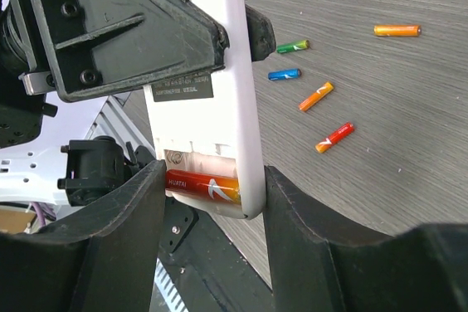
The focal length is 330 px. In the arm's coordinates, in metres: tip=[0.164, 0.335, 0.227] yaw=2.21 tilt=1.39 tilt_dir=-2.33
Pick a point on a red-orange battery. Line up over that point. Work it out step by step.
Red-orange battery: at (337, 136)
Spot straight below the gripper: (213, 171)
Error right in the picture ≈ -0.014 m, ignoring height (the point only appears right of the landing spot because of the viewpoint)
Error up in the picture ≈ 0.093 m
Picture right, in the arm's axes = (cos(yaw), sin(yaw)) = (cos(2.21), sin(2.21)) = (-0.597, 0.803)
Picture up, in the arm's axes = (-sin(yaw), cos(yaw)) = (-0.803, -0.597)
Move = error right × picture right + error up × picture up = -0.014 × (-0.597, 0.803) + 0.093 × (-0.803, -0.597) = (-0.066, -0.067) m
Goal = tip + move = (0.164, 0.335) + (-0.066, -0.067) = (0.098, 0.268) m
Length of the move = √((-0.066)² + (-0.067)²) = 0.094 m
Lined up already (within 0.02 m)? 0.094 ≥ 0.02, so no
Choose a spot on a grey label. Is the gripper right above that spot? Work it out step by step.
Grey label: at (195, 86)
Spot straight below the gripper: (213, 171)
Error right in the picture ≈ 0.018 m, ignoring height (the point only appears left of the landing spot because of the viewpoint)
Error up in the picture ≈ 0.023 m
Picture right, in the arm's axes = (cos(yaw), sin(yaw)) = (cos(2.21), sin(2.21)) = (-0.597, 0.803)
Picture up, in the arm's axes = (-sin(yaw), cos(yaw)) = (-0.803, -0.597)
Move = error right × picture right + error up × picture up = 0.018 × (-0.597, 0.803) + 0.023 × (-0.803, -0.597) = (-0.029, 0.001) m
Goal = tip + move = (0.164, 0.335) + (-0.029, 0.001) = (0.135, 0.336) m
Length of the move = √((-0.029)² + 0.001²) = 0.029 m
Lined up (within 0.02 m)? 0.029 ≥ 0.02, so no
